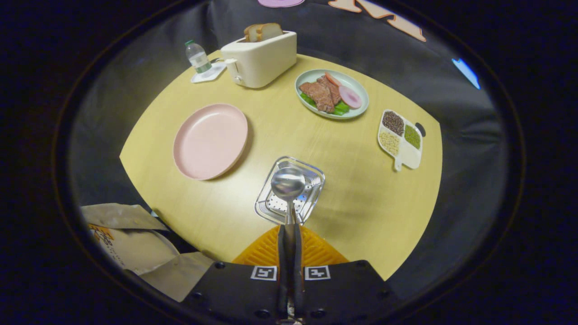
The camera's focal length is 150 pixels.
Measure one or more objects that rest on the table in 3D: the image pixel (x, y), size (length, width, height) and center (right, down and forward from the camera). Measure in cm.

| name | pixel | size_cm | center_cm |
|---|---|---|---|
| pink plate | [208, 143] | [21.9, 20.5, 2.5] | [-20.0, -6.8, 31.9] |

